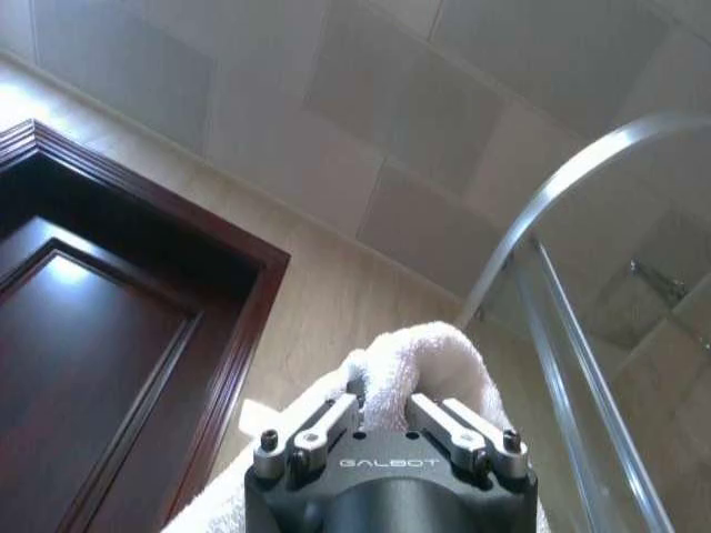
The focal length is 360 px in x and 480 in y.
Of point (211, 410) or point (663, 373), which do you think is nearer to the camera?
point (211, 410)

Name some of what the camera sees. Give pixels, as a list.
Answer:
- towel (417, 362)

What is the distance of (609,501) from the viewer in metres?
0.505

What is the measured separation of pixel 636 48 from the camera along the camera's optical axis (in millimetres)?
1012

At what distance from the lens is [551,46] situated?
1032mm

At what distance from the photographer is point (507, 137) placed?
1153 millimetres

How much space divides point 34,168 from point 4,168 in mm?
83

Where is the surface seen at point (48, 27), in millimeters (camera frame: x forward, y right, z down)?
(1175, -1016, -600)

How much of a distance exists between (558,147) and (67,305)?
1462 mm

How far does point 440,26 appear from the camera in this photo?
3.427 ft

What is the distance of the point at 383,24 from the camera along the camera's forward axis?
41.72 inches

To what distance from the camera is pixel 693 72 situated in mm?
1021

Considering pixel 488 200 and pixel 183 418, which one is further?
pixel 488 200

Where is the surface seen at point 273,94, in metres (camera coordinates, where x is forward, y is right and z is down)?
(1.183, -0.279, -0.437)

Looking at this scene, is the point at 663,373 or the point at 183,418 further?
the point at 663,373

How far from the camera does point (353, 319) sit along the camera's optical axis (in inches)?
45.59

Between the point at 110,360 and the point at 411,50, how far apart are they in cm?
104.3

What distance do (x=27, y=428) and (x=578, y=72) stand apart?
1.534 metres
